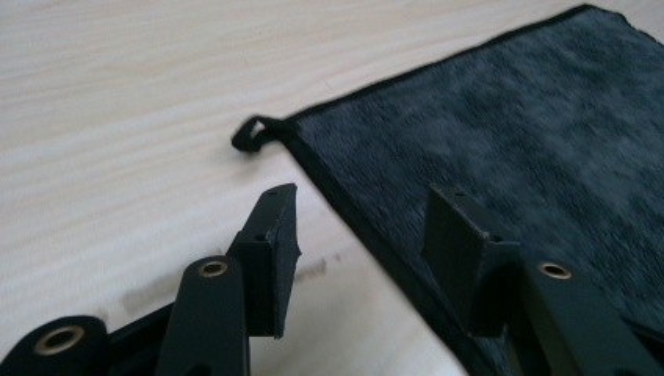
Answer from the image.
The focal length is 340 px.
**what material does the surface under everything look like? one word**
Wood

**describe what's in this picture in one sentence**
A dark grey fuzzy cloth with a black border and a small corner loop lies flat on a pale wood-grain surface, with two black gripper fingers in the foreground.

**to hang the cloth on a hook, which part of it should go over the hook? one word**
Loop

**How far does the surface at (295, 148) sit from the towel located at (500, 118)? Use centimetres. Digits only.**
14

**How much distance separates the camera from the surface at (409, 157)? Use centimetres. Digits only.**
19

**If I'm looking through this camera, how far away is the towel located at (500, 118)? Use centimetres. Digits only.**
22

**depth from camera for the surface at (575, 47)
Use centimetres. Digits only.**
29

